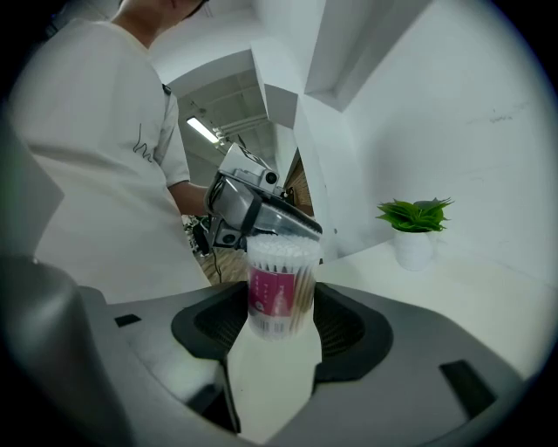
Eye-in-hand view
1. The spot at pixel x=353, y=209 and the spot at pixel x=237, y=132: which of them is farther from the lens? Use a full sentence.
As for the spot at pixel x=353, y=209 and the spot at pixel x=237, y=132, the farther away is the spot at pixel x=237, y=132.
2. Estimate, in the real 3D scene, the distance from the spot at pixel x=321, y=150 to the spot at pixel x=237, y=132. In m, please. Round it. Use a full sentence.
The distance of the spot at pixel x=321, y=150 from the spot at pixel x=237, y=132 is about 3.2 m.
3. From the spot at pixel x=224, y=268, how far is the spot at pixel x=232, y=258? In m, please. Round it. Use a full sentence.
The segment joining the spot at pixel x=224, y=268 and the spot at pixel x=232, y=258 has a length of 0.4 m.
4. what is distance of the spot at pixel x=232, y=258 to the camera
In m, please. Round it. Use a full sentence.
The spot at pixel x=232, y=258 lies at roughly 3.0 m from the camera.
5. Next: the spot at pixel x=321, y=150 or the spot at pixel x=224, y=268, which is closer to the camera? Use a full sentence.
In this photo, of the spot at pixel x=321, y=150 and the spot at pixel x=224, y=268, the one closer to the camera is the spot at pixel x=321, y=150.
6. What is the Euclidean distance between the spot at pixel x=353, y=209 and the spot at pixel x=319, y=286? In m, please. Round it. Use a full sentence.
Measured point to point, the spot at pixel x=353, y=209 and the spot at pixel x=319, y=286 are 0.6 m apart.
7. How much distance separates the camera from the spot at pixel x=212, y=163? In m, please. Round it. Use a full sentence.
The camera is separated from the spot at pixel x=212, y=163 by 4.7 m.
